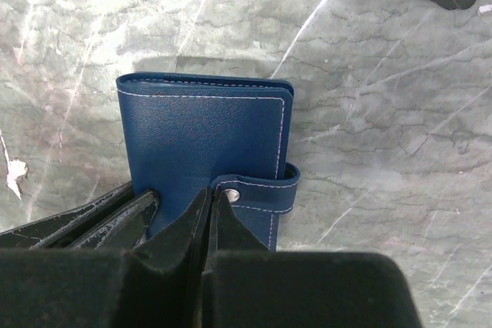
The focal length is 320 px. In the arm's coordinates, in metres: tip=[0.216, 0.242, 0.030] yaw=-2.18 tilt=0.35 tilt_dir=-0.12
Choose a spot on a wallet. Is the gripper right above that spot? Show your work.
Wallet: pixel (205, 123)
Where the gripper would land: (217, 183)
Error right in the picture ≈ -0.004 m
Error up in the picture ≈ 0.032 m
Picture right, in the arm's axes = (cos(yaw), sin(yaw)) = (cos(-2.18), sin(-2.18)) = (-0.572, -0.820)
Picture up, in the arm's axes = (-sin(yaw), cos(yaw)) = (0.820, -0.572)
Move = error right × picture right + error up × picture up = -0.004 × (-0.572, -0.820) + 0.032 × (0.820, -0.572) = (0.029, -0.015) m
Target = tip + move = (0.216, 0.242) + (0.029, -0.015) = (0.245, 0.227) m
Length of the move = √(0.029² + (-0.015)²) = 0.033 m
Lined up (within 0.02 m)? 0.033 ≥ 0.02, so no
